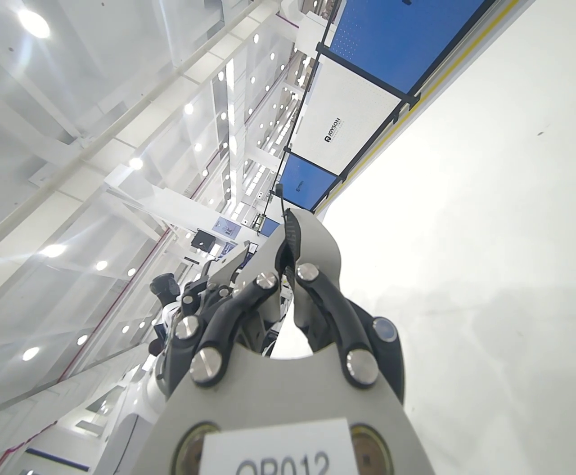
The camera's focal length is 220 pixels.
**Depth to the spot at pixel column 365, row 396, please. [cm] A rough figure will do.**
6 centimeters.

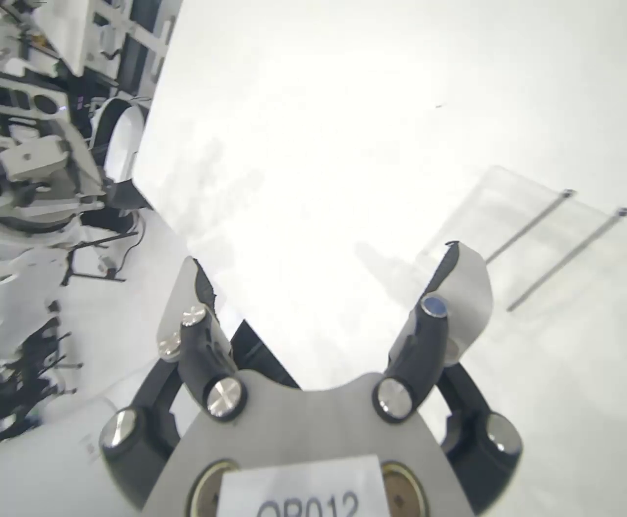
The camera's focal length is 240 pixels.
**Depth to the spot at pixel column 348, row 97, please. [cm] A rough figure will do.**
26 centimeters.

